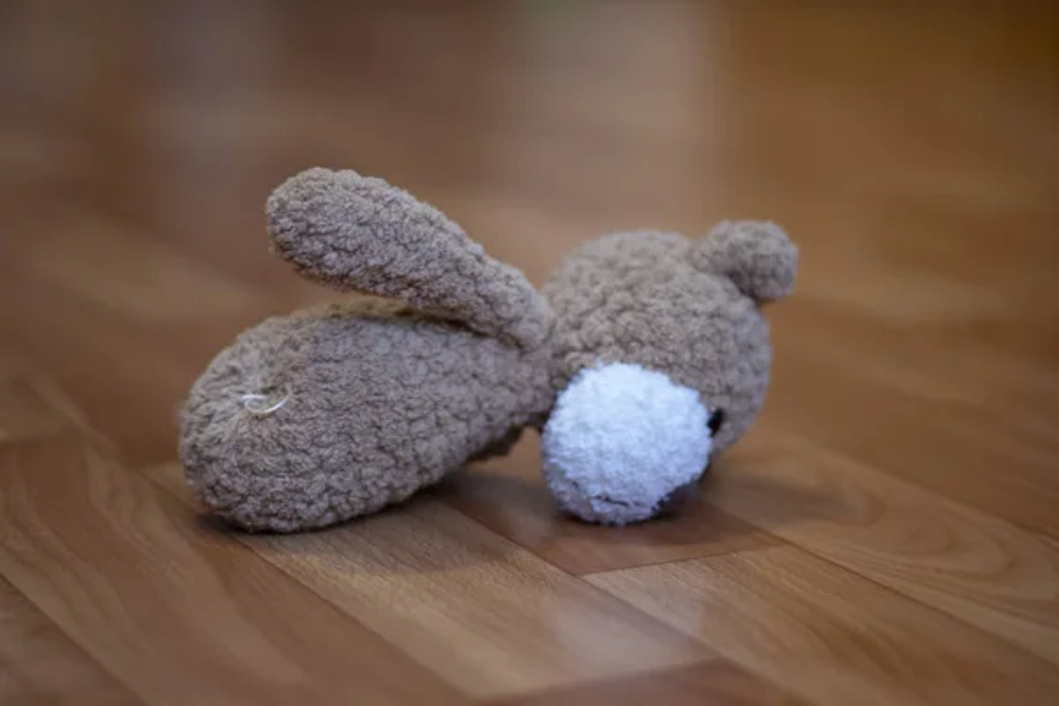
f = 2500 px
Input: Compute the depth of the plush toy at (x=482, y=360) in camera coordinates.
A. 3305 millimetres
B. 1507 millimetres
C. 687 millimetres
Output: C
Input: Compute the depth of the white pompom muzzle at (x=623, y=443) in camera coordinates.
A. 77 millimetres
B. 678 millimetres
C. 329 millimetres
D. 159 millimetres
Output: B
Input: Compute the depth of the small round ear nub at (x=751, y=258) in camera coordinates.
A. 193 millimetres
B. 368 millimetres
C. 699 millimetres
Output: C
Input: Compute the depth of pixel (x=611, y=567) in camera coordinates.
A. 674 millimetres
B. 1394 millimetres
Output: A
